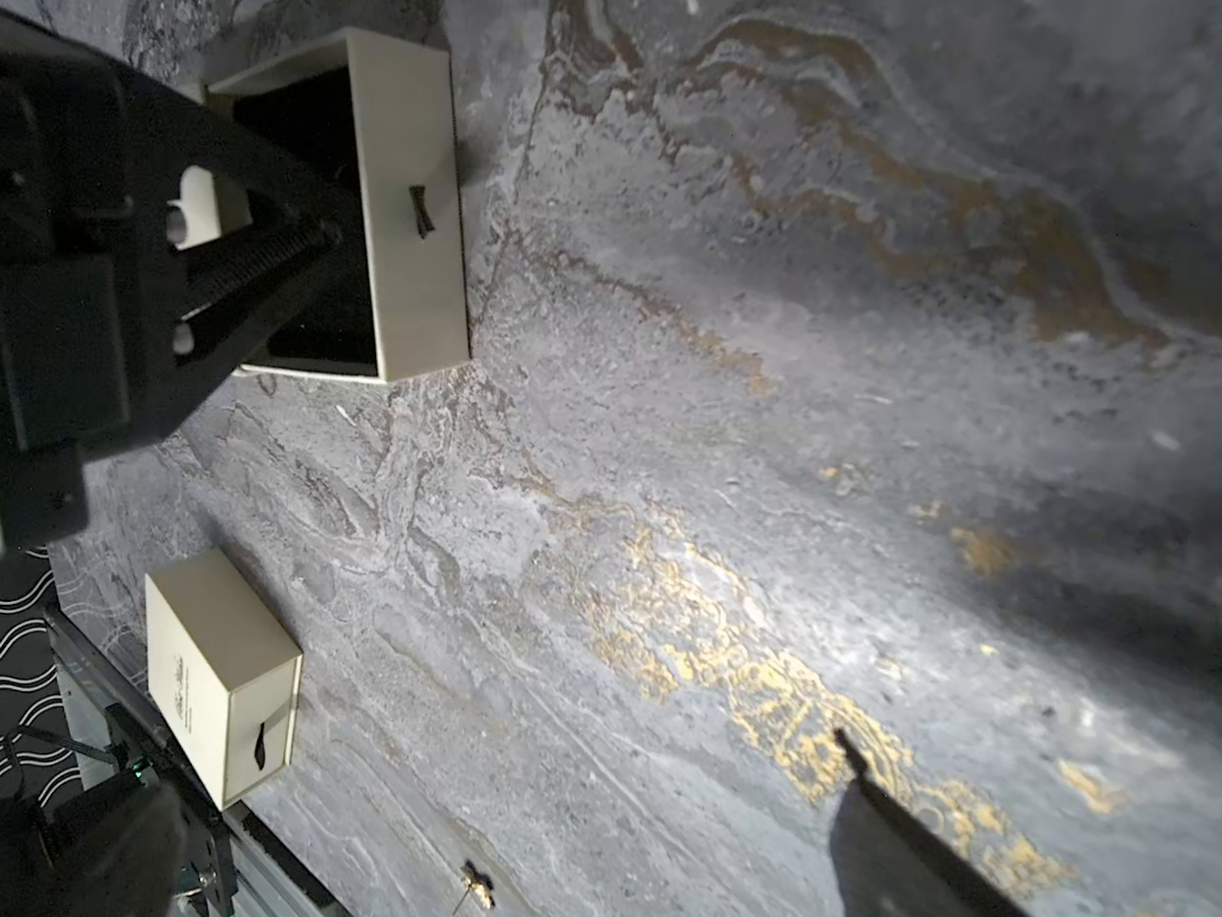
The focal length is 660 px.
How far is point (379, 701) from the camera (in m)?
0.261
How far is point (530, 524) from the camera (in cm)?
18.4
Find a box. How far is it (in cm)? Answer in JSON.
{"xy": [225, 658], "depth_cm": 28.4}
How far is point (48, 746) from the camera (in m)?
0.702
